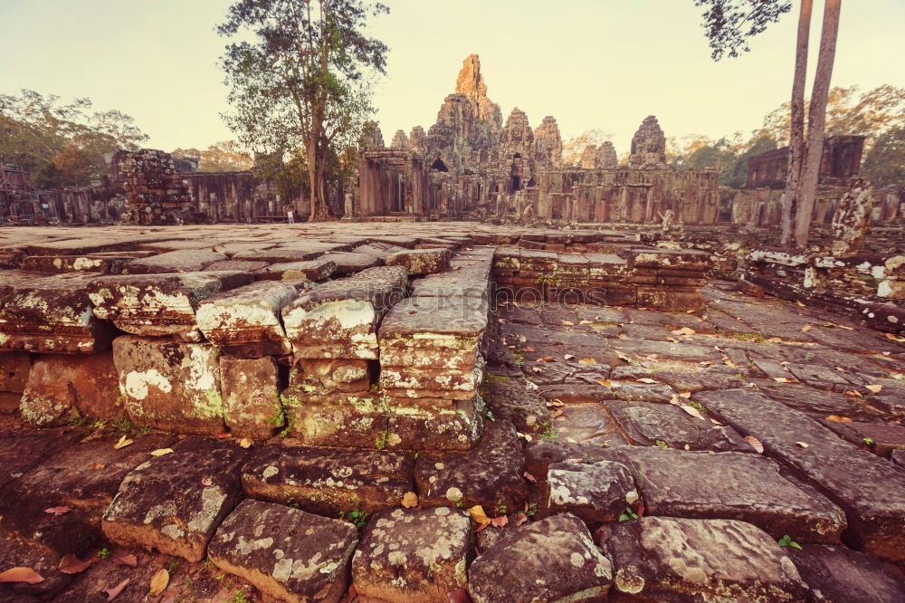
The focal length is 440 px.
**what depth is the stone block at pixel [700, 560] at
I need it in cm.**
roughly 110.3 cm

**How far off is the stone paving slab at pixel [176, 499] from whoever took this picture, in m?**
roughly 1.282 m

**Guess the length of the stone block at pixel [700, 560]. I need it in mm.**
roughly 523 mm

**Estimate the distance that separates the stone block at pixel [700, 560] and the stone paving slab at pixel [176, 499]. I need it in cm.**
roughly 142.2 cm

